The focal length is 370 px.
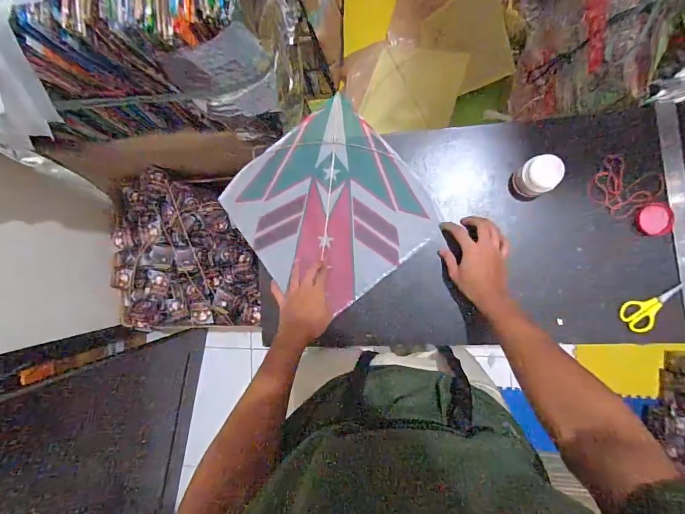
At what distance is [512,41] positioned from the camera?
113.6 centimetres

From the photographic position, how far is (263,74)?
60.7cm

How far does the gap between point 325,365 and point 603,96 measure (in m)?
0.757

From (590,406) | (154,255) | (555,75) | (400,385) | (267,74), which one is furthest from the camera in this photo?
(154,255)

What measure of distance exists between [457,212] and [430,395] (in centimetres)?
35.4

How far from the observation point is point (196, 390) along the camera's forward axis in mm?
1522

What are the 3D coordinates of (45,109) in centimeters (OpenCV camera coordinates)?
(-41.8, -20.8, 52.0)

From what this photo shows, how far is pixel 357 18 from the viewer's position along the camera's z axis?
1.511m

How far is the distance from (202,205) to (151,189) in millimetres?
148

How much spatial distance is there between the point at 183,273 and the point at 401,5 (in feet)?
4.148

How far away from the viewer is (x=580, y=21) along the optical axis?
0.797 metres

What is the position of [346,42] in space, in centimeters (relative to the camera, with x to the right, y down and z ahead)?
(1.6, -90.6, 156.0)

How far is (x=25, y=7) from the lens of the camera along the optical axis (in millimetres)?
411

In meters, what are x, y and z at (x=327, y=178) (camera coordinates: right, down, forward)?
(-0.029, -0.150, 0.711)

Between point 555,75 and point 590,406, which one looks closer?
point 590,406

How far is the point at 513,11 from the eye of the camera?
1.098 metres

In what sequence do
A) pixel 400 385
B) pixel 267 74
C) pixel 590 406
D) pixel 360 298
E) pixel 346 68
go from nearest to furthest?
pixel 590 406 < pixel 400 385 < pixel 267 74 < pixel 360 298 < pixel 346 68

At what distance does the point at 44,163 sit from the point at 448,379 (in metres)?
0.850

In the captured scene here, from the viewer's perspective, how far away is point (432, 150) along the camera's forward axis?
0.693 m

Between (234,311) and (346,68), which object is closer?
(234,311)

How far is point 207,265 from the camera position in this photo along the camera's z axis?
3.472 feet

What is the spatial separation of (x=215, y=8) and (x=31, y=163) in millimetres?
557

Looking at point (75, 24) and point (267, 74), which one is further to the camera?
point (267, 74)
